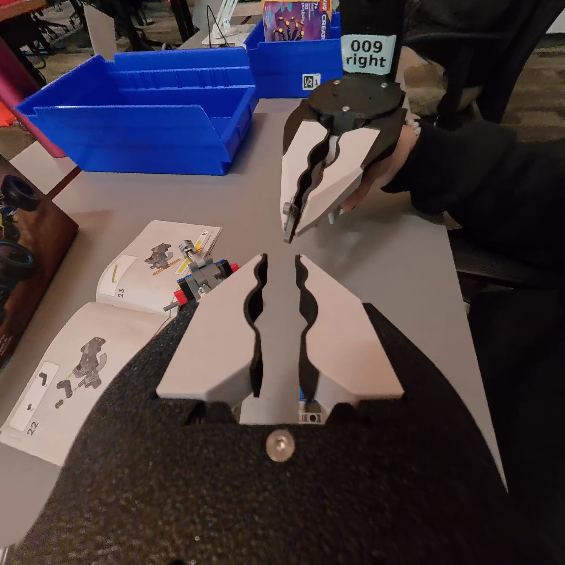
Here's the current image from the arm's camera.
Point (226, 337) or point (62, 145), farther from camera?
point (62, 145)
Depth reading at point (536, 32)?
about 678 mm
Looking at this photo, what's the depth of point (326, 144)?
about 185 mm
